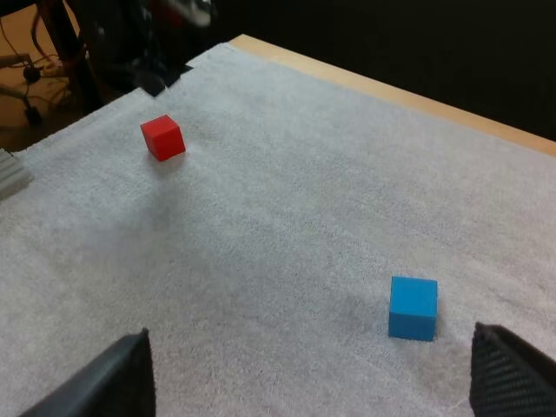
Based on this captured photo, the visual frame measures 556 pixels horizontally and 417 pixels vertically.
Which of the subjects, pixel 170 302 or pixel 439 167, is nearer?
pixel 170 302

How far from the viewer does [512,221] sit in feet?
1.878

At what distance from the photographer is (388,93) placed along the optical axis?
774 mm

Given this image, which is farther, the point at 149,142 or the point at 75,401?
the point at 149,142

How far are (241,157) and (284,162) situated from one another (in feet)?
0.193

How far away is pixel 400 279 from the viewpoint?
0.482 metres

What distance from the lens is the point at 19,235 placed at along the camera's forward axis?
2.041 feet

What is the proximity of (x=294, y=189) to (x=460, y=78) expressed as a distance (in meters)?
0.446

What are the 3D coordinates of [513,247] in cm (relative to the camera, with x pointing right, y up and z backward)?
(23.5, -3.1, -54.7)

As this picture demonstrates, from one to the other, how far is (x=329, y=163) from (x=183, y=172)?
188mm

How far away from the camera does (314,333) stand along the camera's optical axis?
0.493 meters

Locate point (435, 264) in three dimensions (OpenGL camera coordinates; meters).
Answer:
(0.153, -0.048, -0.539)

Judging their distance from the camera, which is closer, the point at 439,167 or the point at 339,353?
the point at 339,353

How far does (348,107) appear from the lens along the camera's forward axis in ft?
2.483

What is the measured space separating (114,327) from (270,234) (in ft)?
0.618

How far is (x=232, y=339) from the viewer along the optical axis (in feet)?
1.625

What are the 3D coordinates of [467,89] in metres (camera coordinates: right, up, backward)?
(0.314, 0.219, -0.913)

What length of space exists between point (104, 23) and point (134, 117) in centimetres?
24.4

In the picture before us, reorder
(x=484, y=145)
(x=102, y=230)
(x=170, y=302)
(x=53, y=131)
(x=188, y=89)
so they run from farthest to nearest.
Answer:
1. (x=53, y=131)
2. (x=188, y=89)
3. (x=484, y=145)
4. (x=102, y=230)
5. (x=170, y=302)

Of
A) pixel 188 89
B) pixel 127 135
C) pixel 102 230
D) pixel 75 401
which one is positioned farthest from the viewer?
pixel 188 89

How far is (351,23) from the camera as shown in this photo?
1003 mm

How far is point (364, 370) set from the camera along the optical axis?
461 mm

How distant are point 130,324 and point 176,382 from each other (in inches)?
3.33
